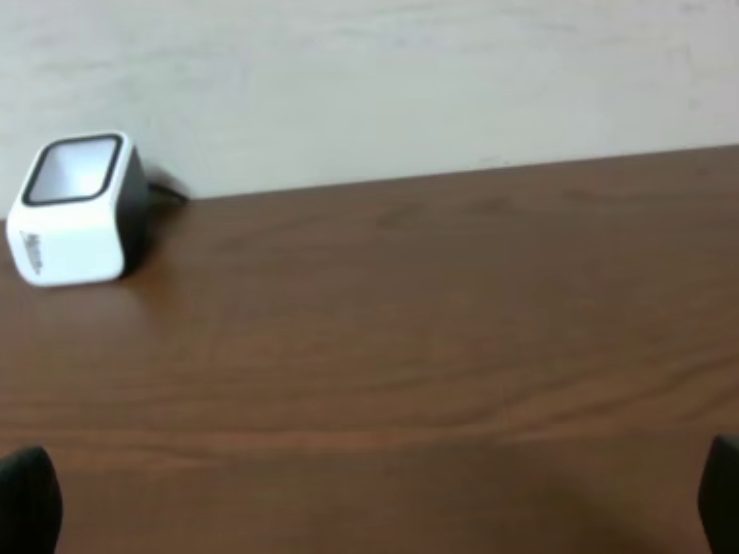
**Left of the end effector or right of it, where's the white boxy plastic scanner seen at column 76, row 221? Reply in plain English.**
In the photo, the white boxy plastic scanner seen at column 76, row 221 is found to the left of the gripper.

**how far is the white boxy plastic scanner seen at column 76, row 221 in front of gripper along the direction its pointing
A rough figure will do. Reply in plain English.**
Along where the gripper points, the separation between its tips and the white boxy plastic scanner seen at column 76, row 221 is 14 in.

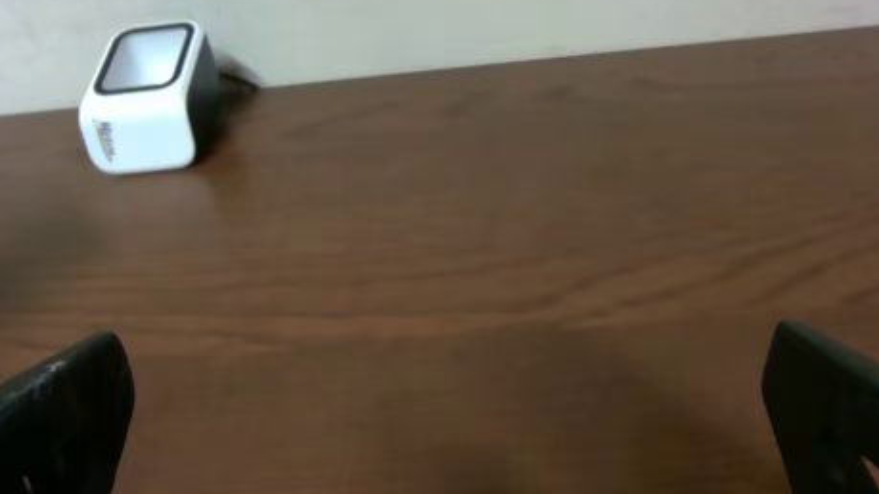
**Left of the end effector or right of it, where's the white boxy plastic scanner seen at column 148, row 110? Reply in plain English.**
In the photo, the white boxy plastic scanner seen at column 148, row 110 is found to the left of the gripper.

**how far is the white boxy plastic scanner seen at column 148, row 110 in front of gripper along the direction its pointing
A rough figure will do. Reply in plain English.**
Along where the gripper points, the separation between its tips and the white boxy plastic scanner seen at column 148, row 110 is 14 in.

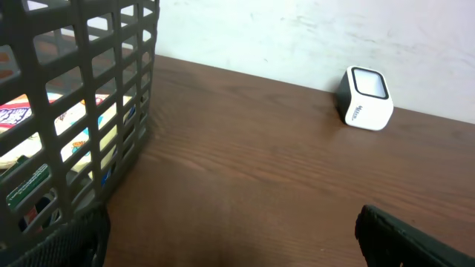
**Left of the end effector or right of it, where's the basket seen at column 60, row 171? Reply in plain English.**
In the photo, the basket seen at column 60, row 171 is found to the left of the gripper.

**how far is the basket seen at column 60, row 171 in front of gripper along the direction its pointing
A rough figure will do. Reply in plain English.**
Along where the gripper points, the separation between its tips and the basket seen at column 60, row 171 is 2 in.

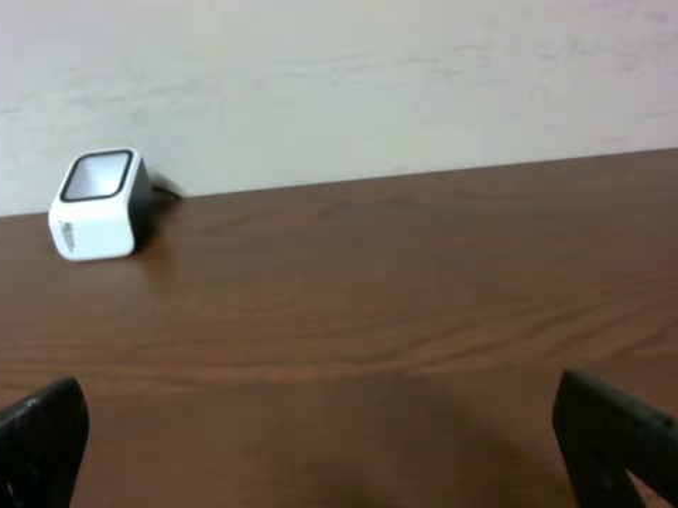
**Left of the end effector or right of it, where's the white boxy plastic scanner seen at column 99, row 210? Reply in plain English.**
In the photo, the white boxy plastic scanner seen at column 99, row 210 is found to the left of the gripper.

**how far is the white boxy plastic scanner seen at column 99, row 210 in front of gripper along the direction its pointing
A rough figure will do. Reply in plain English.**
Along where the gripper points, the separation between its tips and the white boxy plastic scanner seen at column 99, row 210 is 14 in.

